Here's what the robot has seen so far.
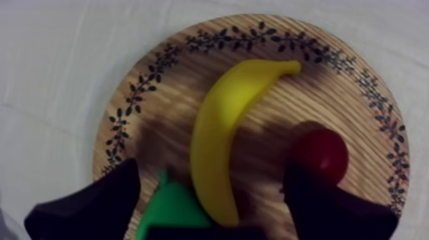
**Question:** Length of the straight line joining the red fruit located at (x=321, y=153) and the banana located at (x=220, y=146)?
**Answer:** 7.3 centimeters

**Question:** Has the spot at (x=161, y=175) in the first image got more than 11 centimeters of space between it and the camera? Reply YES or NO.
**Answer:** YES

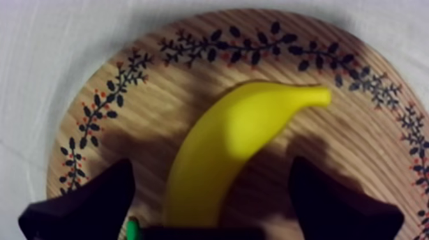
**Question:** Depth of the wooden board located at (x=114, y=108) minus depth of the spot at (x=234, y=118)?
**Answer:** 3.0 centimeters

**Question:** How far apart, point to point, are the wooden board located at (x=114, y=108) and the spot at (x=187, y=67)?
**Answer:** 5.2 centimeters

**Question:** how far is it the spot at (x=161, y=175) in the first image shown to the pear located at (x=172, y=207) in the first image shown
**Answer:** 4.1 centimeters

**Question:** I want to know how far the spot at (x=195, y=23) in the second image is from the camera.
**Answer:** 13.3 centimeters

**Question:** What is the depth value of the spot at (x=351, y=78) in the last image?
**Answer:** 12.8 centimeters

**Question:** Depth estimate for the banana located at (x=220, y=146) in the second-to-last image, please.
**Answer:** 18.0 centimeters

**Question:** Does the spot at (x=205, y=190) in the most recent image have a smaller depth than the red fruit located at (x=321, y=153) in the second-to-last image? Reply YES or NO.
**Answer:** YES

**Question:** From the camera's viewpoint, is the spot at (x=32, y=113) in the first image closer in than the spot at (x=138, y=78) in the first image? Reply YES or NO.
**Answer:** NO

